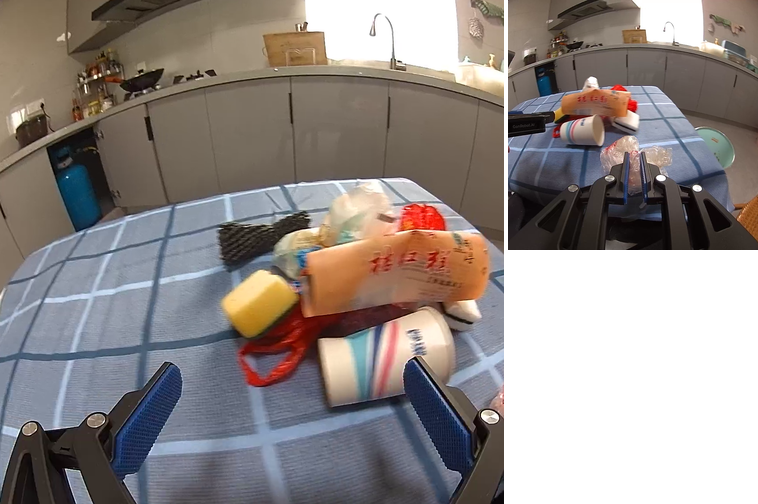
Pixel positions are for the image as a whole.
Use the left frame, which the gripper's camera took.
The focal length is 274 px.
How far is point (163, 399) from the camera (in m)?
0.093
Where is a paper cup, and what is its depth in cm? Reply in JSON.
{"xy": [382, 353], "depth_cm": 16.6}
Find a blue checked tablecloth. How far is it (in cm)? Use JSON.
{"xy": [116, 304], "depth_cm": 28.8}
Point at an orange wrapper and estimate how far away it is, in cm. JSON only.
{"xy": [400, 273], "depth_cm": 19.1}
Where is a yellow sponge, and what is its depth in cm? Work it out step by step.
Position in the image: (256, 302)
Edges: (231, 325), (285, 280)
Size in pixels = √((285 − 231)² + (325 − 280)²) = 70 px
Actual size ≈ 5.4 cm
Distance from the camera = focal length × actual size / size in pixels = 274 × 5.4 / 70 = 21.1 cm
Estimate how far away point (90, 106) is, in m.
1.178
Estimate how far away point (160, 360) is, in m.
0.229
